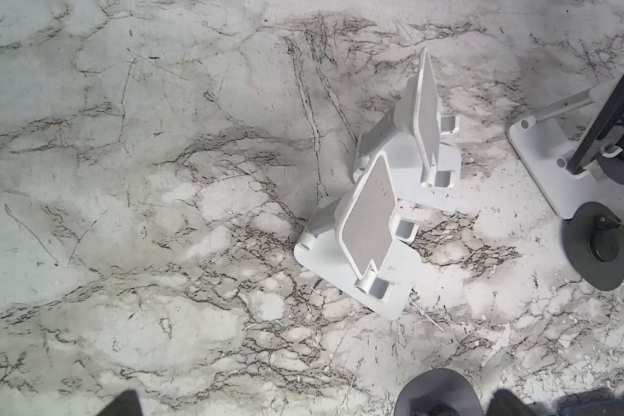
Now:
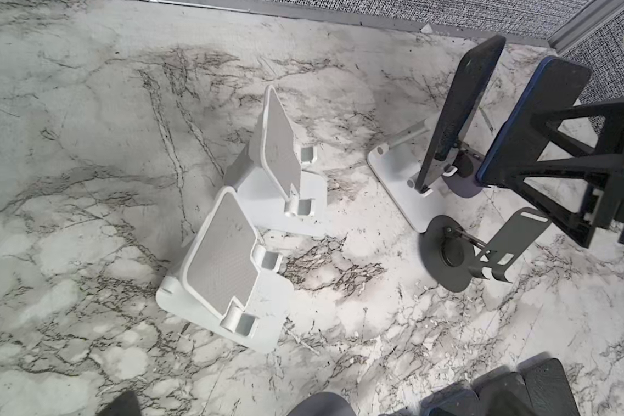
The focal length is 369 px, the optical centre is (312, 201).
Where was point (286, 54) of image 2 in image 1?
[424, 18]
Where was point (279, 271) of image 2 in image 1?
[410, 241]
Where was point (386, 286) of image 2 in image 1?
[520, 272]
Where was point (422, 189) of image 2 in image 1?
[576, 170]
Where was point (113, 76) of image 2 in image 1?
[262, 42]
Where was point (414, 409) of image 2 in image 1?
[548, 407]
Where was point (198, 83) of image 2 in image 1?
[337, 50]
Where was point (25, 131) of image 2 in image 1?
[191, 93]
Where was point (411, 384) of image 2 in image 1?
[542, 380]
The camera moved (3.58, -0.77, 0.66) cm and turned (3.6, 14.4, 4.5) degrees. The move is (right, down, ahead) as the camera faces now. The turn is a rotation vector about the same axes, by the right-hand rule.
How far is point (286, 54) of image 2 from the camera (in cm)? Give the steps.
Same point in image 1: (424, 18)
Lens distortion: small, but non-square pixels can throw off triangulation
Estimated depth ≈ 45.2 cm
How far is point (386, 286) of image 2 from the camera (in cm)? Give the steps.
Same point in image 1: (520, 272)
Lens distortion: small
Corrected for the turn = (520, 272) rotated by (-3.6, -14.4, -4.5) degrees = (418, 276)
Parallax in x = 418 − 386 = 32 px
Pixels from centre = 418 − 312 = 106 px
Depth = (focal length × move right − pixels from centre × move ahead) / parallax = (369 × 3.58 − 106 × 0.66) / 32 = (1321.02 − 69.96) / 32 = 1251.06 / 32 = 39.1 cm
